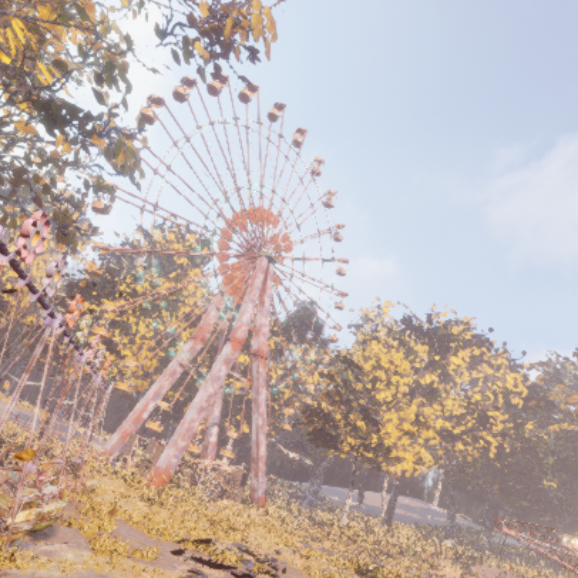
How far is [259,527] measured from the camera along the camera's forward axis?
30.0 m

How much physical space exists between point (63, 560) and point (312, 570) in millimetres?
13443

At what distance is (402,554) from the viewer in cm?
4384

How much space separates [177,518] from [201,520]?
2194 millimetres

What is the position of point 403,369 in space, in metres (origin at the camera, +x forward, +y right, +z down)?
(48.32, 12.04, 8.36)

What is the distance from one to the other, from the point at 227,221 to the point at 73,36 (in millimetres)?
25377

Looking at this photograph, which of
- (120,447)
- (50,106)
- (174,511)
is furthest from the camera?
(120,447)

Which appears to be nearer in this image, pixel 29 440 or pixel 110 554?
pixel 29 440

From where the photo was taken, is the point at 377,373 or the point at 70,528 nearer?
the point at 70,528

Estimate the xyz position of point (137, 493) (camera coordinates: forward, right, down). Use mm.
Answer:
(32121, -10543, 14130)

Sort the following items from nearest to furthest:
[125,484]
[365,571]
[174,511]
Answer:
1. [365,571]
2. [174,511]
3. [125,484]

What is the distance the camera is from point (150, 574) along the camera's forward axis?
47.0ft

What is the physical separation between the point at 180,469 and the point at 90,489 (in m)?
19.8

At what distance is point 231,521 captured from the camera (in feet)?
93.1

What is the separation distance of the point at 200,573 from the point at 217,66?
22386 mm

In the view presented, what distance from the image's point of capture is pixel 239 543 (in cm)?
2603

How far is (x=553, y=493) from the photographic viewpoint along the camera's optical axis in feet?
230

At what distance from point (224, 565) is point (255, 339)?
113ft

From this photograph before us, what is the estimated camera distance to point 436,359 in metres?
63.3

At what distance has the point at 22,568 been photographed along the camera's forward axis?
11.4m

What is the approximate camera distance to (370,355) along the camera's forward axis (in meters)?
46.8

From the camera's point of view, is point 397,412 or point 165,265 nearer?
point 397,412

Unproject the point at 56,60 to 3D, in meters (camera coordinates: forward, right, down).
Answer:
(16.78, -8.76, -8.62)
